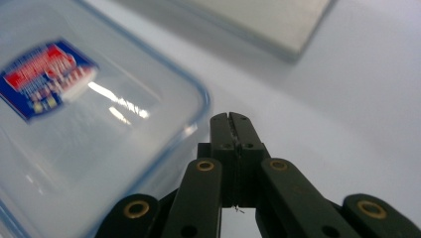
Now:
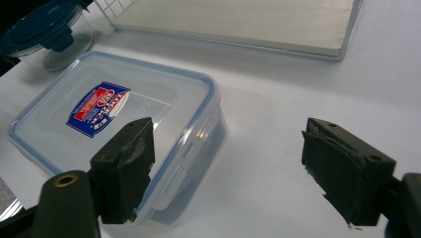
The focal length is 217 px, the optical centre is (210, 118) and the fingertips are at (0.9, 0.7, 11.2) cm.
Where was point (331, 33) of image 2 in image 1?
[296, 31]
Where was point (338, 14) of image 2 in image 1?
[306, 14]
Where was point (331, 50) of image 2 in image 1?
[292, 48]
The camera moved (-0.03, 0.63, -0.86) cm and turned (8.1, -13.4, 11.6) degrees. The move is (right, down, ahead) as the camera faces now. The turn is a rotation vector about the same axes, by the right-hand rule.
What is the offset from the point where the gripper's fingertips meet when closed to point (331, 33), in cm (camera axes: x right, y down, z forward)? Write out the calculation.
In image 1: (296, 31)
Lens distortion: small
With the camera's turn undone = (296, 31) rotated by (-8.1, 13.4, -11.6) degrees = (336, 35)
Disparity in x = 336 − 331 = 5 px, too small to triangulate
Depth ≈ 23.4 cm
Right of the camera ≈ 13.2 cm
Down from the camera ≈ -9.4 cm
Offset = (right, down, depth) − fingertips = (13.2, -9.4, 23.4) − (0.9, 0.7, 11.2) = (12.3, -10.1, 12.2) cm
Is that point where the fingertips would close? no
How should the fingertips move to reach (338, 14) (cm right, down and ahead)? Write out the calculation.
In image 1: (306, 14)
Lens distortion: small
With the camera's turn undone = (306, 14) rotated by (-8.1, 13.4, -11.6) degrees = (343, 16)
Disparity in x = 343 − 338 = 5 px, too small to triangulate
Depth ≈ 24.6 cm
Right of the camera ≈ 14.7 cm
Down from the camera ≈ -12.0 cm
Offset = (right, down, depth) − fingertips = (14.7, -12.0, 24.6) − (0.9, 0.7, 11.2) = (13.8, -12.7, 13.4) cm
Is that point where the fingertips would close? no
